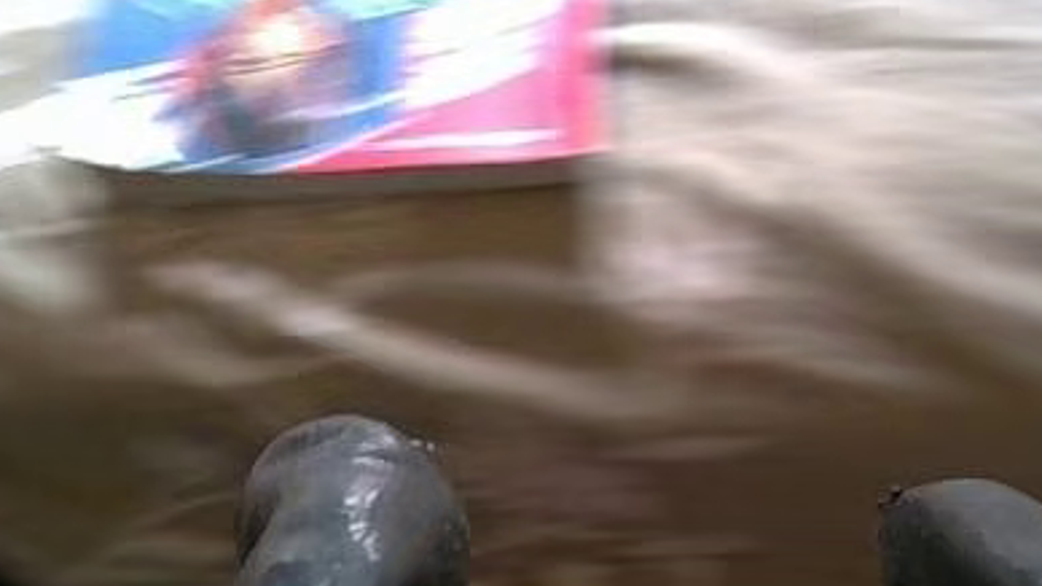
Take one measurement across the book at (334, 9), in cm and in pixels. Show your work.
Actual size ≈ 14.1 cm
Edges: (89, 9), (605, 9)
Size in pixels = 605 - 89 = 516 px
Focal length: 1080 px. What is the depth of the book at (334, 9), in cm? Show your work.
Depth = focal length * actual size / size in pixels = 1080 * 14.1 / 516 = 29.5 cm
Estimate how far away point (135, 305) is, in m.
0.285
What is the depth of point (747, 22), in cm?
30.6
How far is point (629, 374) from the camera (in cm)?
29.9
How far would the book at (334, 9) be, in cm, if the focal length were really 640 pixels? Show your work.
Depth = focal length * actual size / size in pixels = 640 * 14.1 / 516 = 17.5 cm
